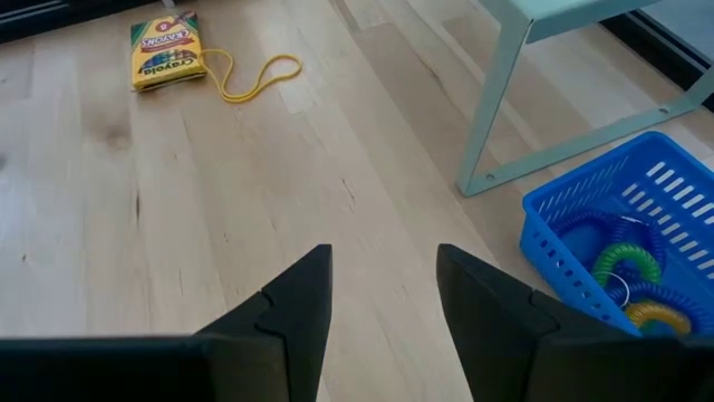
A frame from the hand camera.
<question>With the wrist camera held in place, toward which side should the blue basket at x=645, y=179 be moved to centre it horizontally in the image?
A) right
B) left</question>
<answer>B</answer>
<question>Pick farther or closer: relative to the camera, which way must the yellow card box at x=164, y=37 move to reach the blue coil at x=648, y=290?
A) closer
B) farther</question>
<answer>A</answer>
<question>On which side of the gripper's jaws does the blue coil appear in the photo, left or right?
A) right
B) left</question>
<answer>A</answer>
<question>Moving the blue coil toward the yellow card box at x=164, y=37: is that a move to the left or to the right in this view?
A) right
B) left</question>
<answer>B</answer>
